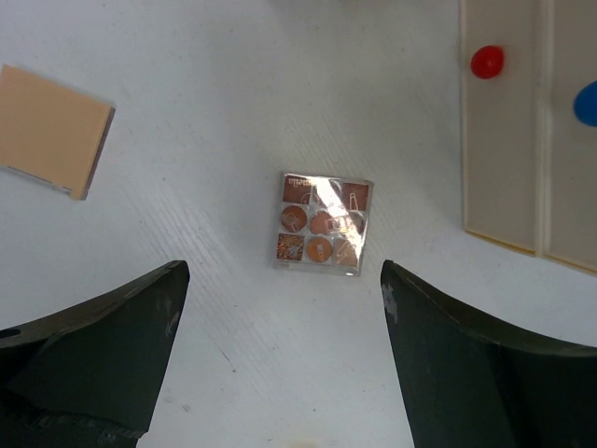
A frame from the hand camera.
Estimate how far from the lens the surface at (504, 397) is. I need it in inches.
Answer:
2.4
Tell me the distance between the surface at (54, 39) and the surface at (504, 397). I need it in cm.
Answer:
30.2
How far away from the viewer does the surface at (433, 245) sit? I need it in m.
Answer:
0.279
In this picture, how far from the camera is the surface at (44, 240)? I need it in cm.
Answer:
25.5
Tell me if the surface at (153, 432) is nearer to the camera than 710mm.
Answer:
yes
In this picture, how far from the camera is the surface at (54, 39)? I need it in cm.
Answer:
23.6
